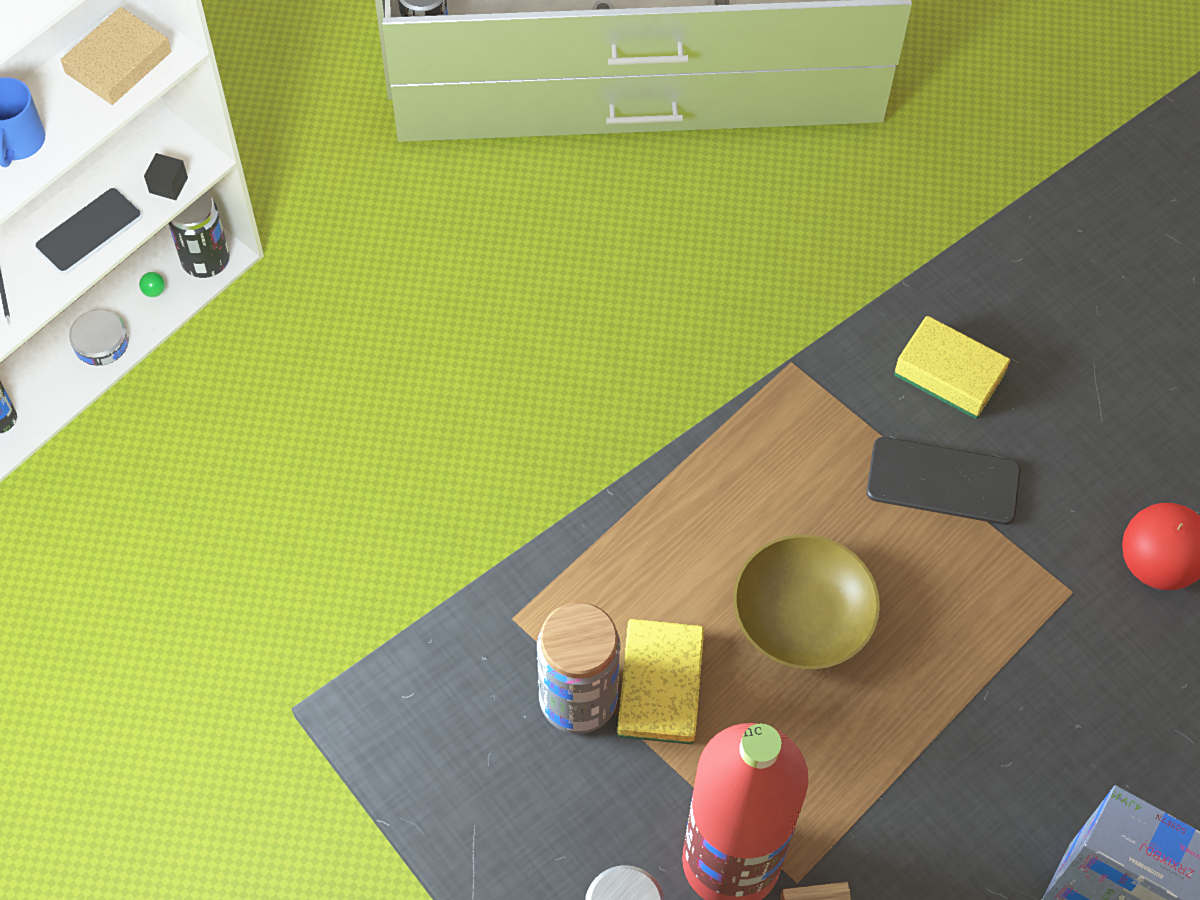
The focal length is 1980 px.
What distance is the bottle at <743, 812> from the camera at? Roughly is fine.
The depth is 1.5 m.
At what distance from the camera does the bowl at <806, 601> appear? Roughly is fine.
About 1.9 m from the camera.
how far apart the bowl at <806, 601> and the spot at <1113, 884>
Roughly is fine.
Somewhere around 0.4 m.
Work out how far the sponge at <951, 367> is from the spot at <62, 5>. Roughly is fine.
Straight line: 1.2 m.
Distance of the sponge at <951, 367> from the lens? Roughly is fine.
That's 2.0 m.
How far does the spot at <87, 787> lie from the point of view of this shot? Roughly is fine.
Roughly 2.7 m.
